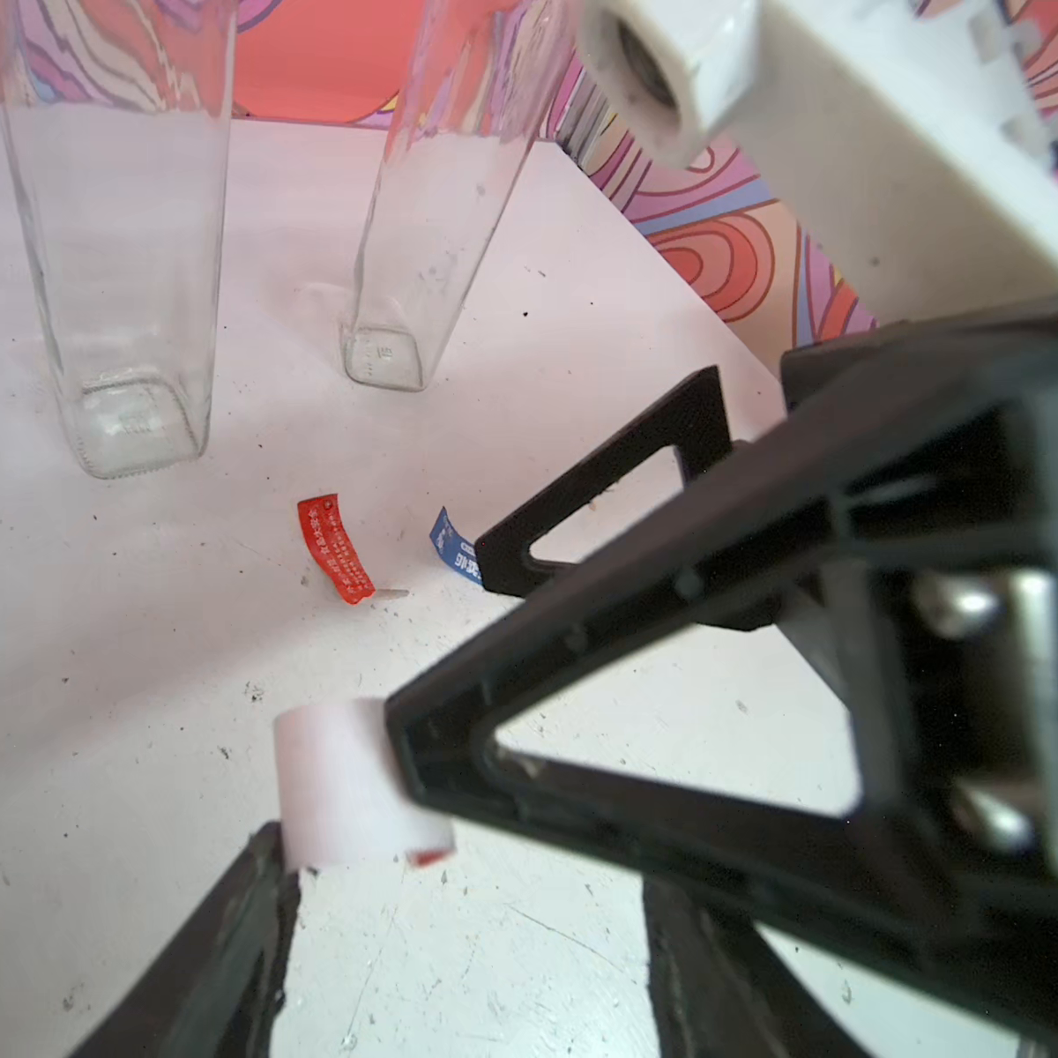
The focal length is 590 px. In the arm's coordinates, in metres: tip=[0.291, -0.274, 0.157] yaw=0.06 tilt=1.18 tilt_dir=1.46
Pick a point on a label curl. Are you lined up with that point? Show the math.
Label curl: pixel (357, 786)
Spot straight below the gripper: (461, 854)
Offset right in the image ≈ -0.020 m
Offset up in the image ≈ 0.006 m
Image right, in the arm's axes = (cos(yaw), sin(yaw)) = (cos(0.06), sin(0.06)) = (0.998, 0.060)
Image up, in the arm's axes = (-sin(yaw), cos(yaw)) = (-0.060, 0.998)
Move = offset right * image right + offset up * image up = -0.020 * (0.998, 0.060) + 0.006 * (-0.060, 0.998) = (-0.020, 0.005) m
Goal = tip + move = (0.291, -0.274) + (-0.020, 0.005) = (0.271, -0.269) m
Length of the move = sqrt((-0.020)^2 + 0.005^2) = 0.021 m
Lined up (within 0.02 m)? 0.021 >= 0.02, so no
